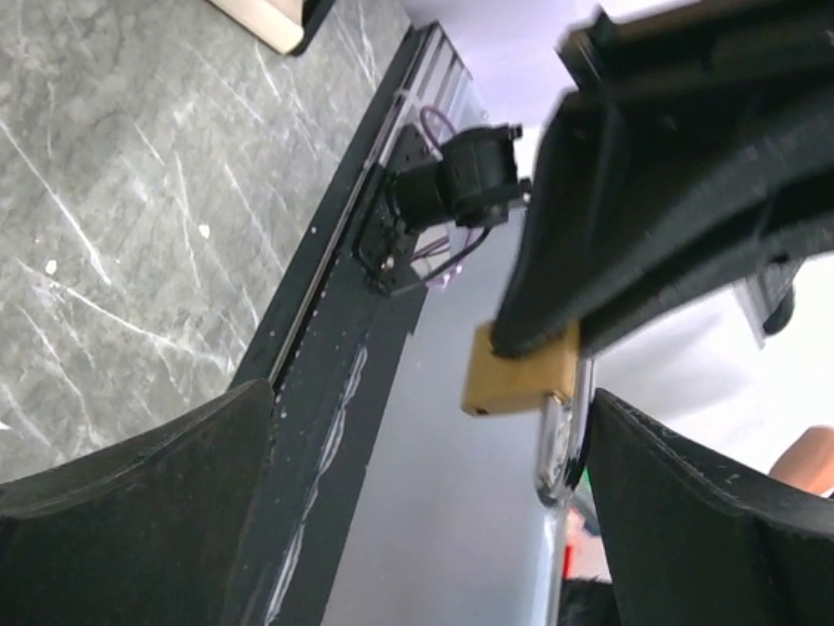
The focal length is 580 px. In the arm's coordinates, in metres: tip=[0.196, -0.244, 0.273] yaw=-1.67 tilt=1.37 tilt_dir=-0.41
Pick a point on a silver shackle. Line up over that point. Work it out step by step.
Silver shackle: pixel (558, 452)
Where the gripper would land: (5, 452)
Error right in the picture ≈ 0.026 m
Error up in the picture ≈ -0.012 m
Picture right, in the arm's axes = (cos(yaw), sin(yaw)) = (cos(-1.67), sin(-1.67)) = (-0.099, -0.995)
Picture up, in the arm's axes = (-sin(yaw), cos(yaw)) = (0.995, -0.099)
Move = error right × picture right + error up × picture up = 0.026 × (-0.099, -0.995) + (-0.012) × (0.995, -0.099) = (-0.015, -0.025) m
Target = tip + move = (0.196, -0.244) + (-0.015, -0.025) = (0.181, -0.269) m
Distance to move = √((-0.015)² + (-0.025)²) = 0.029 m
Already lined up (within 0.02 m)? 0.029 ≥ 0.02, so no
